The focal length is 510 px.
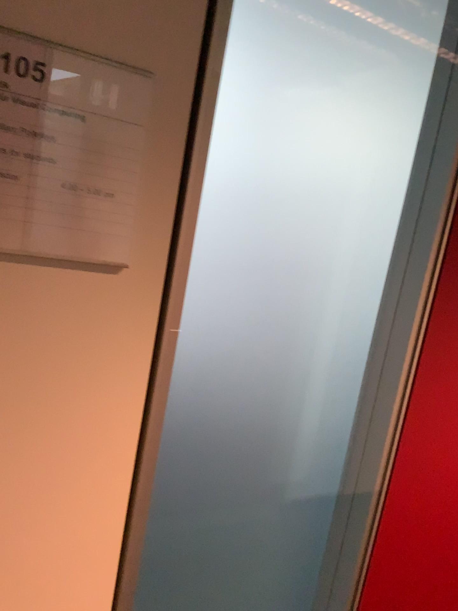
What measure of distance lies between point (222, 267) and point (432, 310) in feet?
1.25

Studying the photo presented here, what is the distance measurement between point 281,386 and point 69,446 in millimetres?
391

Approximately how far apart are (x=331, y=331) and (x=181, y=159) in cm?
45

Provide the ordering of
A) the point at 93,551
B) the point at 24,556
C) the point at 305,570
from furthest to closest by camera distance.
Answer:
the point at 305,570, the point at 93,551, the point at 24,556

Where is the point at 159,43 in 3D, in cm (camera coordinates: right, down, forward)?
(-8, -28, 56)

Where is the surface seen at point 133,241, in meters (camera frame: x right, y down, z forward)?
(-0.11, -0.07, 0.59)

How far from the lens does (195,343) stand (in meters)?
0.79

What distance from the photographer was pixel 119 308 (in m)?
0.60

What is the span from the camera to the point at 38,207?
527mm

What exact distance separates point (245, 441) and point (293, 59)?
2.01 feet

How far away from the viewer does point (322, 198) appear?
835mm

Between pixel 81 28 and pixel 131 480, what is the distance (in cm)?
53

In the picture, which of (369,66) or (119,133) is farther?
(369,66)

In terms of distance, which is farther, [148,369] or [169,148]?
[148,369]

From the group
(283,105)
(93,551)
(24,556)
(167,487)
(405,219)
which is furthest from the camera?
(405,219)

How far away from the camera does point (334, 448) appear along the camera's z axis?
98 cm

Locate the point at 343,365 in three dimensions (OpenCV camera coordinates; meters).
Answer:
(0.21, 0.12, 0.95)

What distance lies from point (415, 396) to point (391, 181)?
1.26ft

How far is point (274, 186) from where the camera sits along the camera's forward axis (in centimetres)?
79

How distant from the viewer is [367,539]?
3.03 ft

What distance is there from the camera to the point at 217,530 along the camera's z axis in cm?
88

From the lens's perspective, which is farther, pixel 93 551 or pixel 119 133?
pixel 93 551

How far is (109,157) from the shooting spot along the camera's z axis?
1.83ft
